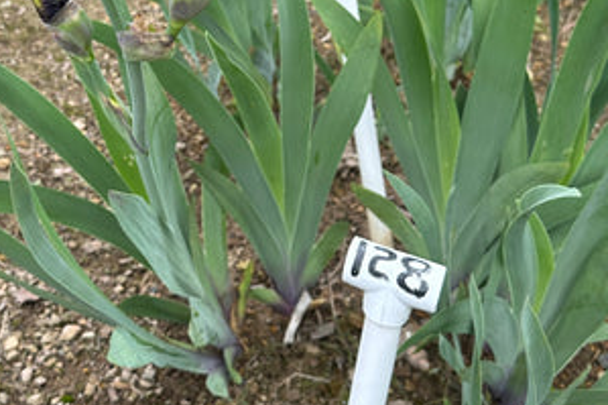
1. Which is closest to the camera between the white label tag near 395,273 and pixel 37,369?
The white label tag near 395,273.
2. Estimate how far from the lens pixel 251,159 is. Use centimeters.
101.5 centimeters.
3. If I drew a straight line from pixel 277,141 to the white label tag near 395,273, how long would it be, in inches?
10.5 inches.
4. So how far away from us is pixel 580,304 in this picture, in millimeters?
921 millimeters.
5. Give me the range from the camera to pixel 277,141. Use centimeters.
102.3 centimeters.
